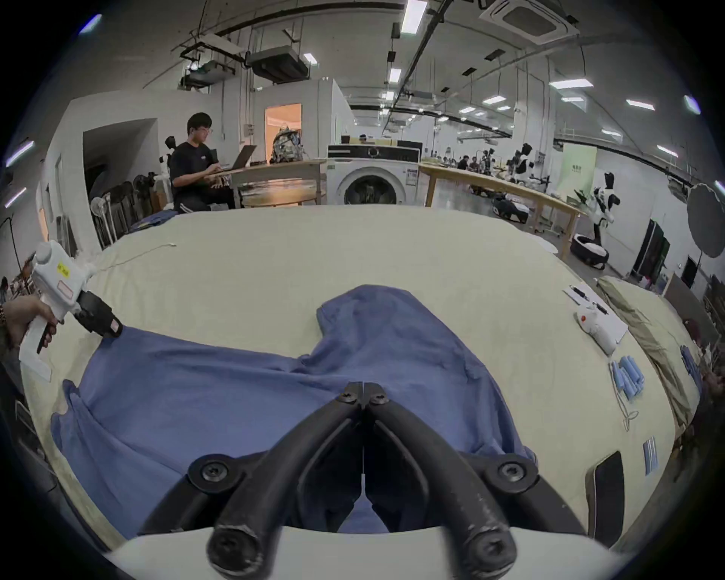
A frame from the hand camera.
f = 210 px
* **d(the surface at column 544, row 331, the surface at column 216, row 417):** 50 cm
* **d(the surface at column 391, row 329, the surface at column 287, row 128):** 175 cm
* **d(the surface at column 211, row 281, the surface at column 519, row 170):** 458 cm
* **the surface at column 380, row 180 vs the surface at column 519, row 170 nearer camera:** The surface at column 380, row 180
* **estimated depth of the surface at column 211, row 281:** 37 cm
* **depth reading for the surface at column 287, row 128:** 129 cm
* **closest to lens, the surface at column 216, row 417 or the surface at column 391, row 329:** The surface at column 216, row 417
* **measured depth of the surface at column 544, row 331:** 29 cm
